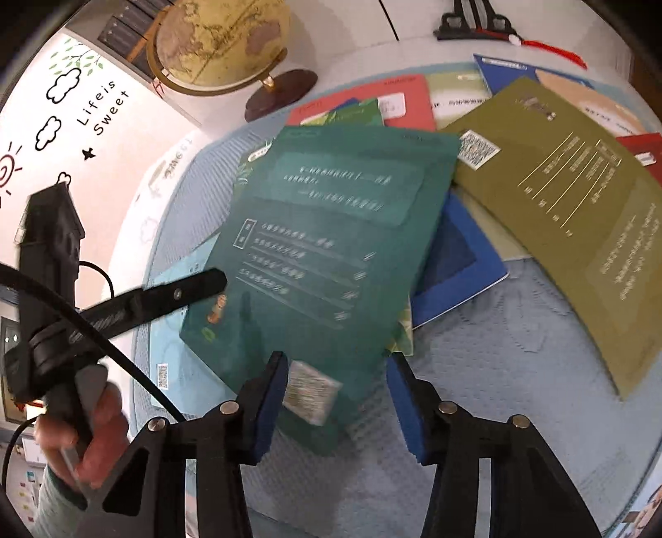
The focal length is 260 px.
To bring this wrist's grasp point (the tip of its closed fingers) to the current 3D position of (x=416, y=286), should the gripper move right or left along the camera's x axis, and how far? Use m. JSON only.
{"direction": "right", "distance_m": 0.044}

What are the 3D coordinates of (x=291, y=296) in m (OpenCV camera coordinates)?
(-0.025, 0.002, 0.152)

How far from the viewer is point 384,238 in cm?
13.9

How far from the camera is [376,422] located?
13.1 centimetres

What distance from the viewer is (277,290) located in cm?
15.7

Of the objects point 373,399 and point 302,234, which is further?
point 302,234

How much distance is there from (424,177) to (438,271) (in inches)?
2.38

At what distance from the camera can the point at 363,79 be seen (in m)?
0.229

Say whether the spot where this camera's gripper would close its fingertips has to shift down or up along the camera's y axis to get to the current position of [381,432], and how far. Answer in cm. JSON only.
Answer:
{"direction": "down", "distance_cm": 4.3}

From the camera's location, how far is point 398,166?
5.83 inches

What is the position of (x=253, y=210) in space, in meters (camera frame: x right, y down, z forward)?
(-0.063, -0.066, 0.190)

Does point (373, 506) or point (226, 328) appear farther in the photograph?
point (226, 328)

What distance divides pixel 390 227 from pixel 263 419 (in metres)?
0.117

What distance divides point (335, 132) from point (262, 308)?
15.4 centimetres

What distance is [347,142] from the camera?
173 millimetres

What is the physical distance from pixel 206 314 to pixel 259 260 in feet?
0.200

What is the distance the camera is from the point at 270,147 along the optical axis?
0.219 metres

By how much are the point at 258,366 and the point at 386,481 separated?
0.350 feet

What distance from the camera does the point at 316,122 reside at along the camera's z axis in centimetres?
20.3

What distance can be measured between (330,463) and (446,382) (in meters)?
0.087

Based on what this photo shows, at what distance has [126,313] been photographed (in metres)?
0.087

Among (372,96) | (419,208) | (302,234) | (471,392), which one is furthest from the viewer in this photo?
(372,96)

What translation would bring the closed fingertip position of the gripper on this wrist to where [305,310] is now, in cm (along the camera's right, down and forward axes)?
(-1.7, -2.6, 1.7)

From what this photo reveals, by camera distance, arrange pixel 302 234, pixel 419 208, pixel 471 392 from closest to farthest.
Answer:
pixel 471 392
pixel 419 208
pixel 302 234

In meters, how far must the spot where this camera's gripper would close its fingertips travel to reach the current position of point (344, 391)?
0.017

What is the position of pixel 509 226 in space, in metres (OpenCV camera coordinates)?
(0.099, -0.037, 0.114)
